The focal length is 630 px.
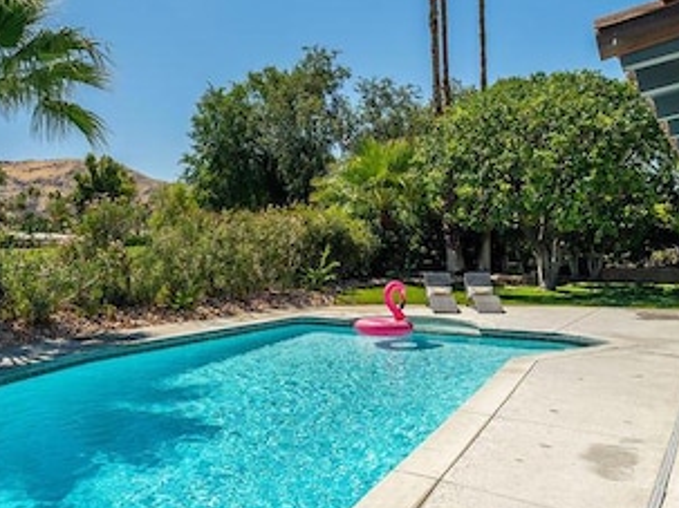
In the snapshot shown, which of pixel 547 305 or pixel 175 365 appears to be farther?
pixel 547 305

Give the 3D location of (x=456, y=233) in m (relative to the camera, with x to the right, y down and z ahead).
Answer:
(3.72, -0.73, 21.66)

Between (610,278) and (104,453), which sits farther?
(610,278)

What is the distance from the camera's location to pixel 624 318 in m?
13.8

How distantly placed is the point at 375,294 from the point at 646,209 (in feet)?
23.4

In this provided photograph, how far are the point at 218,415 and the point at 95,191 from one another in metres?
39.6

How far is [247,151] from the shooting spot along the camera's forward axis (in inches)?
1221

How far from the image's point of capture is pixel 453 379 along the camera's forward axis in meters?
9.62

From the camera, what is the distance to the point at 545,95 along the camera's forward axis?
60.9 ft

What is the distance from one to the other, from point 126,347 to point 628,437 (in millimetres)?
7430

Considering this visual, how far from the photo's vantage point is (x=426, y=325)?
44.4 feet

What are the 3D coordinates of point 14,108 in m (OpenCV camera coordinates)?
(-5.71, -2.56, 10.34)

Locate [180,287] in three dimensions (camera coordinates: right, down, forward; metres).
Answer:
(-3.73, 0.76, 14.30)

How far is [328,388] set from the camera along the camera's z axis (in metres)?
9.12

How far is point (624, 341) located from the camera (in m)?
11.1

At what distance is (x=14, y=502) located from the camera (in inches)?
203

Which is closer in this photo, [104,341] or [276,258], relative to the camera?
[104,341]

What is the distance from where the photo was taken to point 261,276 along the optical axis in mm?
16404

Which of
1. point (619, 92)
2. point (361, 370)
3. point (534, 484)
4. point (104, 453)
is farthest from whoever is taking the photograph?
point (619, 92)

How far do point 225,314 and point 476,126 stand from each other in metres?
9.51

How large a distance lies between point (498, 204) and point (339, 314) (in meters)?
6.05

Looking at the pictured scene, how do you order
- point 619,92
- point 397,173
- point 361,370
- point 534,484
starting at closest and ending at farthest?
point 534,484 < point 361,370 < point 619,92 < point 397,173

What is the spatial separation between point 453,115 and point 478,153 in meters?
2.33
